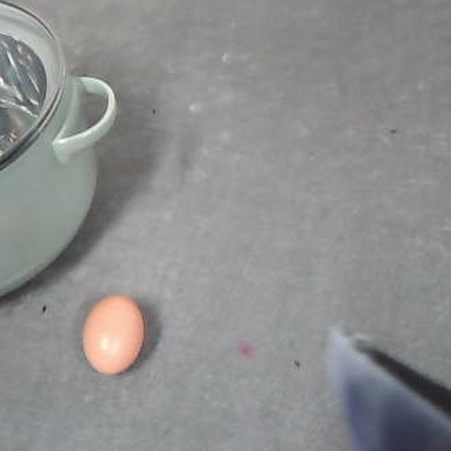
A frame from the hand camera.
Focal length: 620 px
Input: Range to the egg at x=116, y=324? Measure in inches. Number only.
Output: 17.0
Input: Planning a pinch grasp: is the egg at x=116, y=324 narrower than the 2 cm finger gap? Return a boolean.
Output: False
